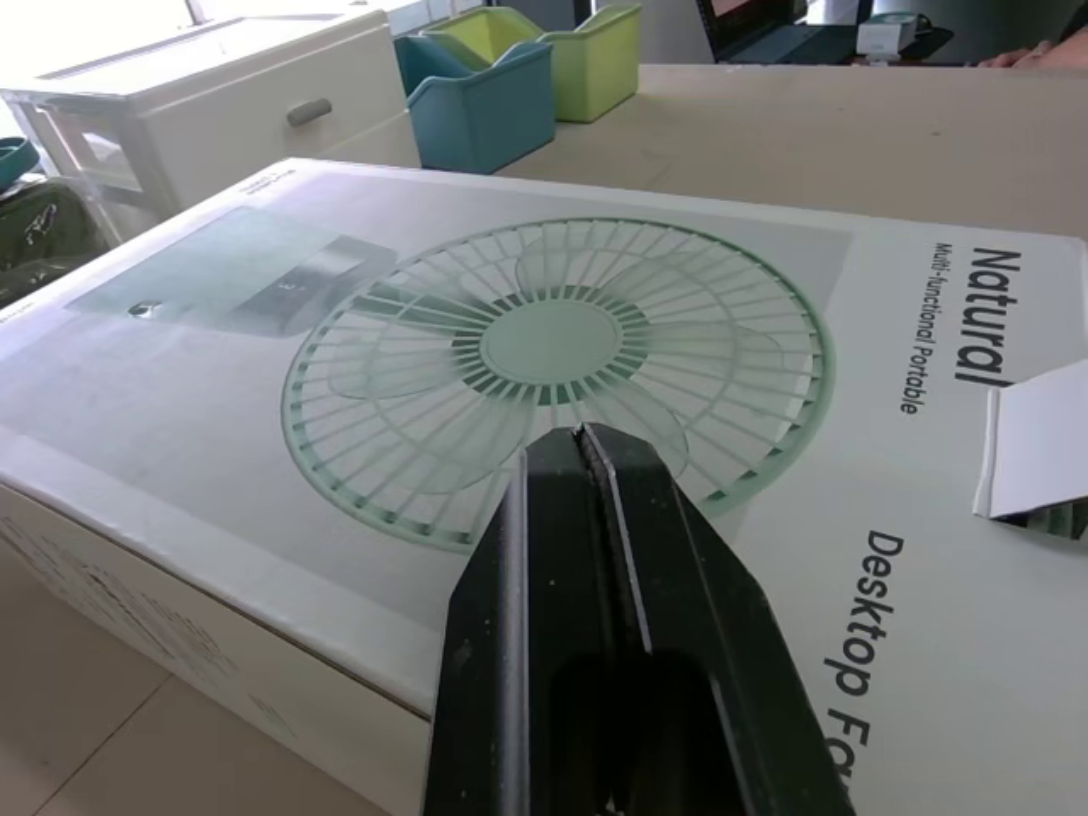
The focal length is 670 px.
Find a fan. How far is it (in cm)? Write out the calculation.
Pixel: (658, 332)
Opposite edges: (285, 416), (827, 341)
Apparent size = √((827 - 285)² + (416 - 341)²) = 547 px
True size ≈ 10.7 cm
Depth = focal length · true size / apparent size = 670 · 10.7 / 547 = 13.1 cm
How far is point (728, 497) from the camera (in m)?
0.104
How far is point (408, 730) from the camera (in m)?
0.100
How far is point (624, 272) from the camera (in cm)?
15.8
